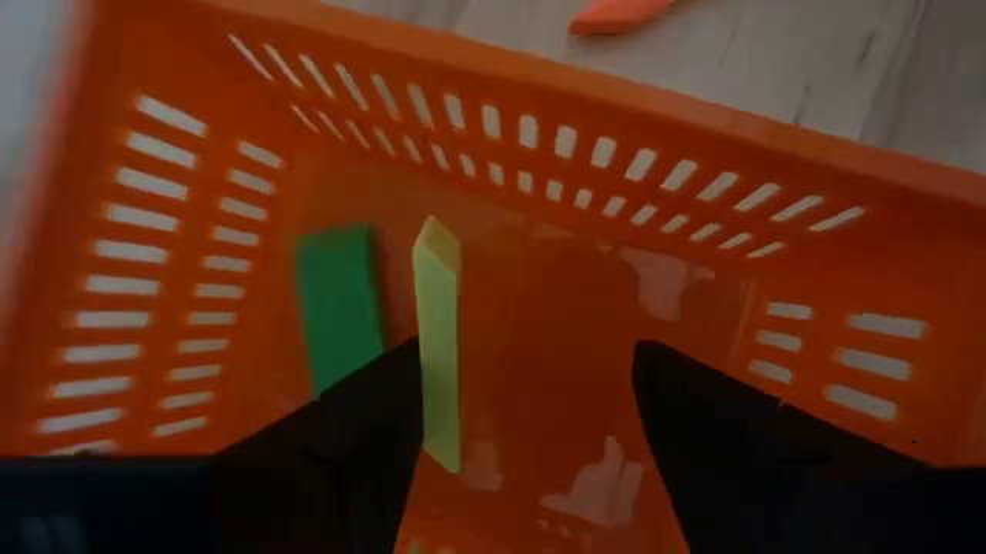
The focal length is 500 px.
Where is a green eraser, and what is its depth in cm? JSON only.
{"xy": [336, 268], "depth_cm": 12.5}
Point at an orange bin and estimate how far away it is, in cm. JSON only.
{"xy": [663, 217], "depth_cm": 11.0}
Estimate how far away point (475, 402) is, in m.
0.130
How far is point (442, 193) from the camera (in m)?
0.132
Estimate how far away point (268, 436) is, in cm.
6.4
